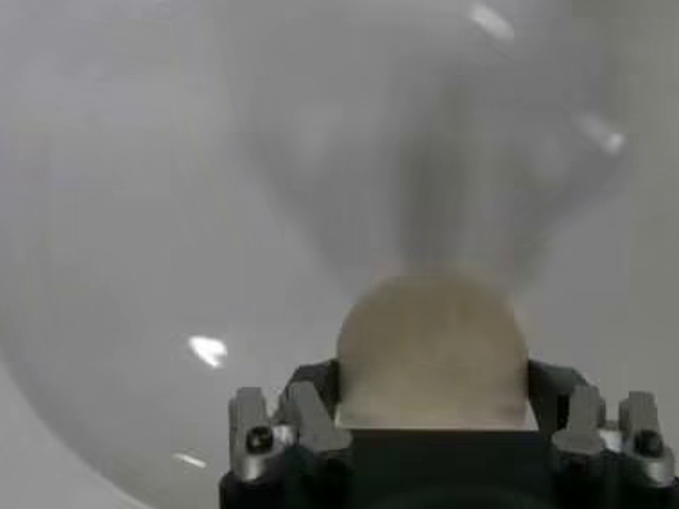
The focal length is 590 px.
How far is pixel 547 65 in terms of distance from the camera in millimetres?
304

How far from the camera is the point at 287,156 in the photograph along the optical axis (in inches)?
12.17

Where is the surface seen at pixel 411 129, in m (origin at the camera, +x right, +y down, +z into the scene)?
(0.039, -0.066, 0.307)

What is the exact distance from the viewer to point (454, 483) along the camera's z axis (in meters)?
0.141

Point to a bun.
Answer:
[430,352]

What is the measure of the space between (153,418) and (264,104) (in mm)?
170

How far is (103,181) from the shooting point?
1.002 feet

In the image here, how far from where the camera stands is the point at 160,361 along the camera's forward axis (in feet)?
1.029

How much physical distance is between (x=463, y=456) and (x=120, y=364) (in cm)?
21.5

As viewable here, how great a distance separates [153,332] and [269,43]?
0.518ft

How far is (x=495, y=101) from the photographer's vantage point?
30.1 cm

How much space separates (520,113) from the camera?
11.89 inches

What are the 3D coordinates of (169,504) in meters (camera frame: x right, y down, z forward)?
(-0.086, 0.129, 0.317)

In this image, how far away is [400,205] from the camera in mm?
313

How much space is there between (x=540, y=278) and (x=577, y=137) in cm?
8.1
